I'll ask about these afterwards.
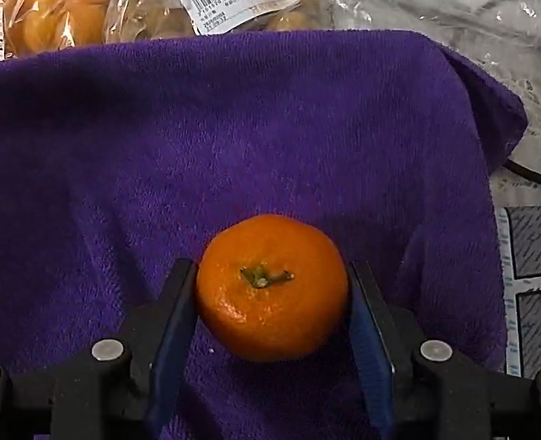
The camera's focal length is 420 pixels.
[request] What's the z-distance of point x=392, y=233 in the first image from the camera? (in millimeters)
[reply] 135 millimetres or so.
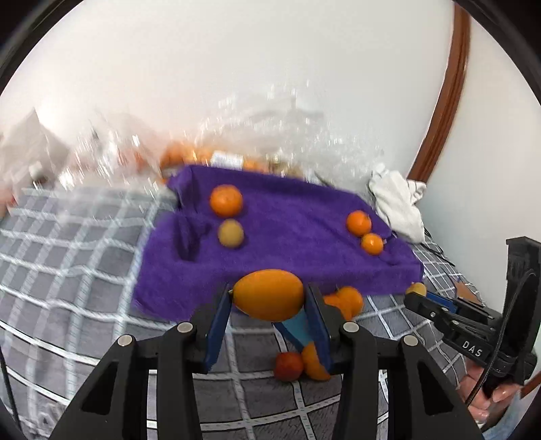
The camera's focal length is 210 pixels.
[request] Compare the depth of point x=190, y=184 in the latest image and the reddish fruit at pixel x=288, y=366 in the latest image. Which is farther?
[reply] I'd go with point x=190, y=184 in the latest image.
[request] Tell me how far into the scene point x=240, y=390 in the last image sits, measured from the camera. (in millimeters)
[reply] Somewhere near 112 millimetres.
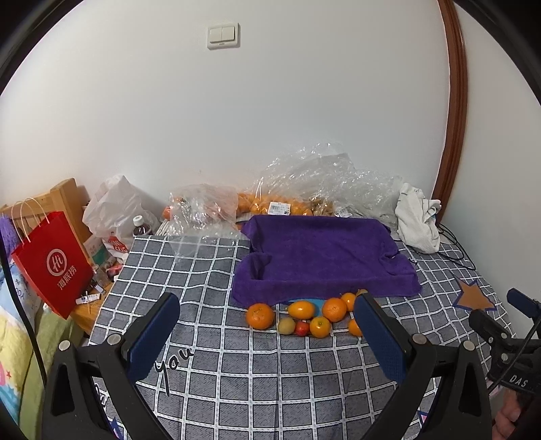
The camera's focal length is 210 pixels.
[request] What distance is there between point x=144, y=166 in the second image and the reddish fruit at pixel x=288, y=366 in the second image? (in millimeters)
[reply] approx 308 millimetres
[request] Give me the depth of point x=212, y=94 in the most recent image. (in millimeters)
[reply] The camera is 471 millimetres from point x=212, y=94 in the most recent image.
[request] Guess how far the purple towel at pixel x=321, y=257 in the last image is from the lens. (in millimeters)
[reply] It's about 427 millimetres away.
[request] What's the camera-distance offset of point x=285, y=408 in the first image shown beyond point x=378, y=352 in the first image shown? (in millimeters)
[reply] Roughly 36 millimetres.
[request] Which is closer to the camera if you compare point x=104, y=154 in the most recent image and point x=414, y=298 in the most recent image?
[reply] Point x=414, y=298 in the most recent image is closer.
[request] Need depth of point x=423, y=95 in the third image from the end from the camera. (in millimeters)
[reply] Roughly 131 millimetres.
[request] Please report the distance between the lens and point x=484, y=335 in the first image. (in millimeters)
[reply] Its depth is about 93 millimetres.
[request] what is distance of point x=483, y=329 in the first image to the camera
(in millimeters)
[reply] The camera is 94 millimetres from point x=483, y=329 in the first image.
